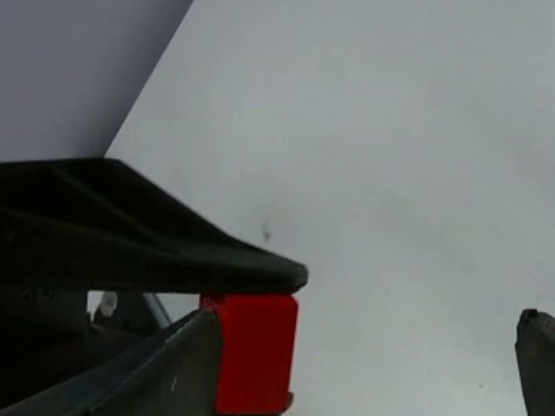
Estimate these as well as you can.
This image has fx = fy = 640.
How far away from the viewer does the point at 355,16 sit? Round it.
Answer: 53 cm
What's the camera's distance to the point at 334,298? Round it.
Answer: 49 cm
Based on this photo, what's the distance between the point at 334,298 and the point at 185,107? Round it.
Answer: 29 cm
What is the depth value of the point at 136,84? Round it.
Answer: 80 cm
